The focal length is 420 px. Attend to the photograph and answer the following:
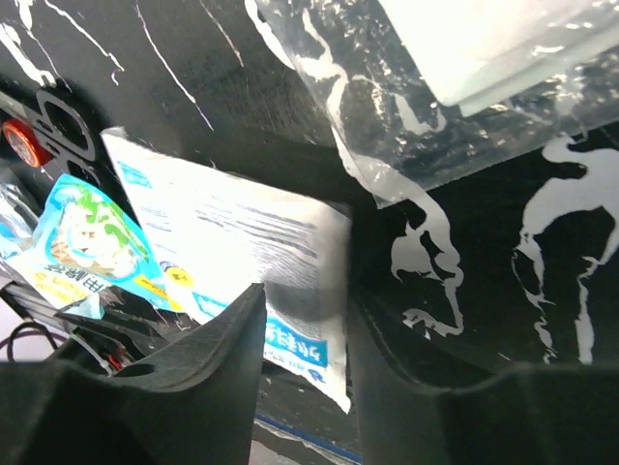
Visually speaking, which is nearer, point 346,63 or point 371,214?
point 346,63

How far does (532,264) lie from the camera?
0.10 meters

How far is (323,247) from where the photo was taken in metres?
0.12

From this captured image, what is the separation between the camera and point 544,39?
2.74 inches

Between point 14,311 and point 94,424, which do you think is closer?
point 94,424

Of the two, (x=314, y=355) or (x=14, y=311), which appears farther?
(x=14, y=311)

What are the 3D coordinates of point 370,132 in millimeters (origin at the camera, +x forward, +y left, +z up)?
(104, -15, 25)

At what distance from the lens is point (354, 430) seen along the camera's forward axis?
0.798ft

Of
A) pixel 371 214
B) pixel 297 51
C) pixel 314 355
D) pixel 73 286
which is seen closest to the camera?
pixel 297 51

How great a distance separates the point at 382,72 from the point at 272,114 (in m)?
0.04

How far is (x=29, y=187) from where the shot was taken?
275 millimetres

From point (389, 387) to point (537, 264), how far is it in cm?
5.5

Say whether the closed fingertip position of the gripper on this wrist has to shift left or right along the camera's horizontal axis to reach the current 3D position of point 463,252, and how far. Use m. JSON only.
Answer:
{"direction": "right", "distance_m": 0.043}

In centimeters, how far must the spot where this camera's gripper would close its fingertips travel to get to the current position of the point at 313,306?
1.3

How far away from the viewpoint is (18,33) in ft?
0.54

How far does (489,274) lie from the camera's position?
0.11m

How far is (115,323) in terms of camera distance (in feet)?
1.33

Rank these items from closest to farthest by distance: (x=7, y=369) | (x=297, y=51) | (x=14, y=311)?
1. (x=7, y=369)
2. (x=297, y=51)
3. (x=14, y=311)

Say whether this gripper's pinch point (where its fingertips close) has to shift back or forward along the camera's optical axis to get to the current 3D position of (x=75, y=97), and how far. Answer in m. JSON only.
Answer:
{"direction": "forward", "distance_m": 0.022}

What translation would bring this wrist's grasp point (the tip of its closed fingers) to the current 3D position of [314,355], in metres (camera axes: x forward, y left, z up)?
(0.004, -0.003, -0.024)

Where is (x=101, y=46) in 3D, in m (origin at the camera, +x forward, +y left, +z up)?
(0.141, 0.070, 0.062)

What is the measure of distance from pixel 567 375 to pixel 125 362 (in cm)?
48.1

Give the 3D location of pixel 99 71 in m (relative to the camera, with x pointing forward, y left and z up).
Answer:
(0.150, 0.076, 0.058)

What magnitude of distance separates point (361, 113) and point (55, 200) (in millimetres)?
163

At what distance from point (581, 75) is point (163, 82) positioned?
11.5cm

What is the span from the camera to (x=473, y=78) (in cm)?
7.8

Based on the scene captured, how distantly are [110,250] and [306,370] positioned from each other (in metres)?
0.11
